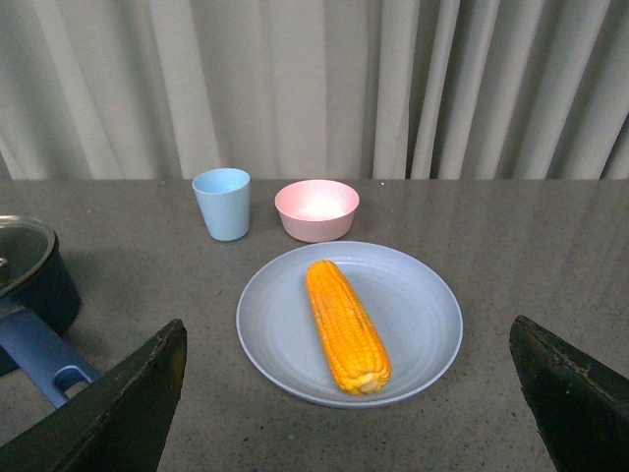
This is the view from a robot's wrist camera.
Operator: How much farther off is the plate near column 413, row 315 than the corn near column 346, row 323 in m?
Robot: about 0.060 meters
Operator: How much farther off is point column 86, row 189 than point column 461, row 436 in m?
Robot: about 0.398 meters
Operator: How much farther off is point column 369, row 200 than point column 436, row 325 in m?
Robot: about 0.265 meters
Operator: How much farther off is point column 530, row 318 than point column 248, row 344 in m?
Robot: about 0.056 meters
Operator: Point column 157, row 330 from the plate near column 413, row 315, distance in m?
Robot: about 0.274 meters
Operator: So how far is the corn near column 346, row 323 from point column 436, row 325 in m?
Robot: about 0.104 meters
Operator: Distance of point column 157, row 330 from camera < 0.2 meters? Return a boolean.
Robot: false
Operator: distance point column 461, row 436 and point column 530, row 318
Measure in m.
Robot: about 0.178 meters
